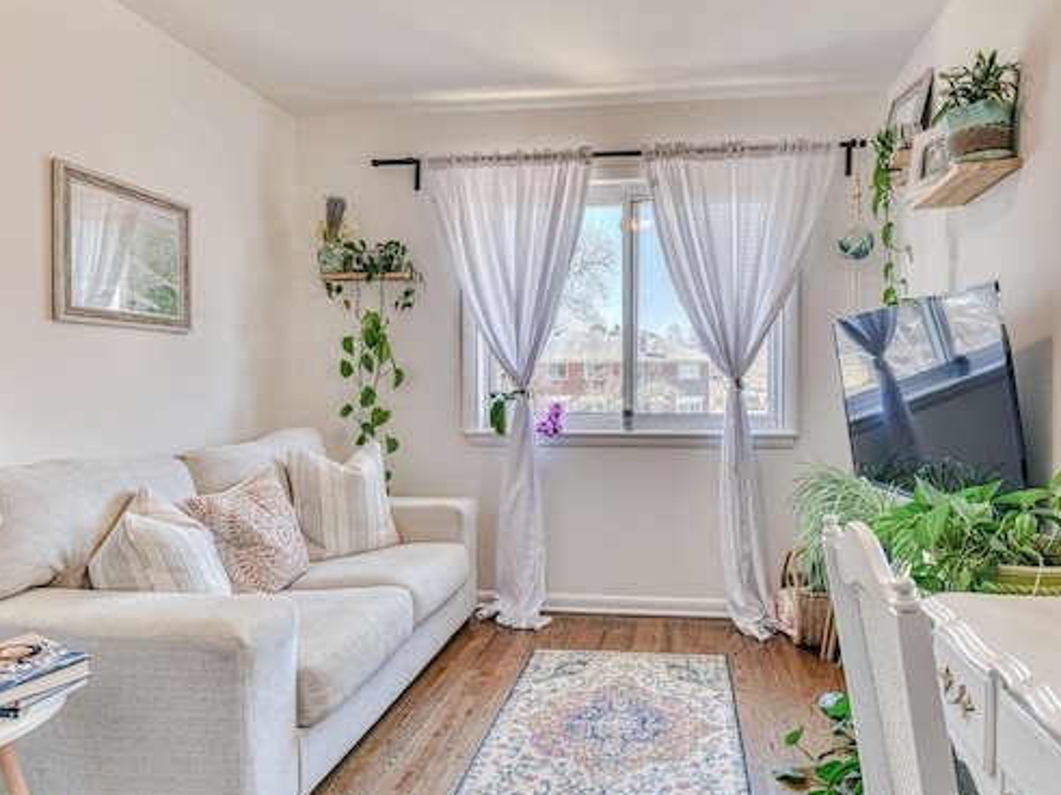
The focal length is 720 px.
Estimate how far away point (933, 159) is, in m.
2.287
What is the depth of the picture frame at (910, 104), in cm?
292.6
